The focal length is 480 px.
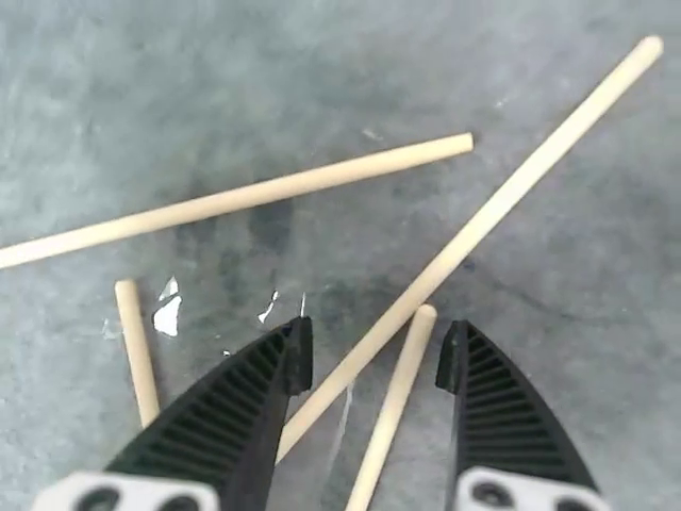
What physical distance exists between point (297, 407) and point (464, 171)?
0.264 ft

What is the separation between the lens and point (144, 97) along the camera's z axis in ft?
0.438

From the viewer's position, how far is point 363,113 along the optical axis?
0.414 ft

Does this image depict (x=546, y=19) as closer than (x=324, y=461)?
Yes

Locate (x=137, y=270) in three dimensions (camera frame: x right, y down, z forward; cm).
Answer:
(-6.2, 0.4, 14.0)

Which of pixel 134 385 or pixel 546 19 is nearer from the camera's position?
pixel 546 19

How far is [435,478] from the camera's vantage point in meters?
0.136

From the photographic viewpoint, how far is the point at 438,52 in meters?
0.122

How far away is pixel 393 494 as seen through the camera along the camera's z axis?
0.138 meters

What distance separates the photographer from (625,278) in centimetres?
12.3

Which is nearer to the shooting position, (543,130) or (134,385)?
(543,130)

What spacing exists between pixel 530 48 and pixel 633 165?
0.127 feet

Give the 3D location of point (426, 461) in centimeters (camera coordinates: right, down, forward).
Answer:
(2.1, 5.8, 13.6)

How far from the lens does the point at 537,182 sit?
12.3 centimetres

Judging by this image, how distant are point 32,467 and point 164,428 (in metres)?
0.101

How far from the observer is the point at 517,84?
0.395 feet

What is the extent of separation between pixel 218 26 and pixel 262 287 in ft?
0.234

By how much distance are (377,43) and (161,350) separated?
0.346 ft

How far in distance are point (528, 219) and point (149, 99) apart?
0.107 m

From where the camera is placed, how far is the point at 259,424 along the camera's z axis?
0.301 ft

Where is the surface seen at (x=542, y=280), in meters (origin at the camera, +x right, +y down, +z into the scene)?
(0.050, 0.006, 0.126)
